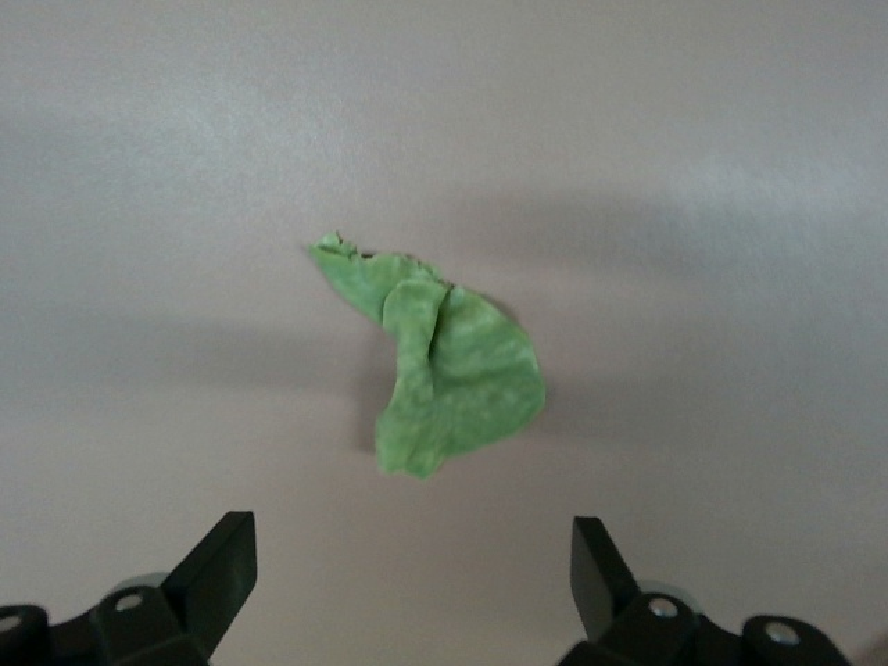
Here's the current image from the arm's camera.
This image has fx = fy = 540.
Sideways, where's the wrinkly green lettuce at x=469, y=387 compared to the fingertips? Reply in plain English. The sideways correction needed to align the end effector with the wrinkly green lettuce at x=469, y=387 is 2.1 cm to the right.
Tell me the distance from the camera to the wrinkly green lettuce at x=469, y=387. Reply in plain English. The camera is separated from the wrinkly green lettuce at x=469, y=387 by 27.7 cm.
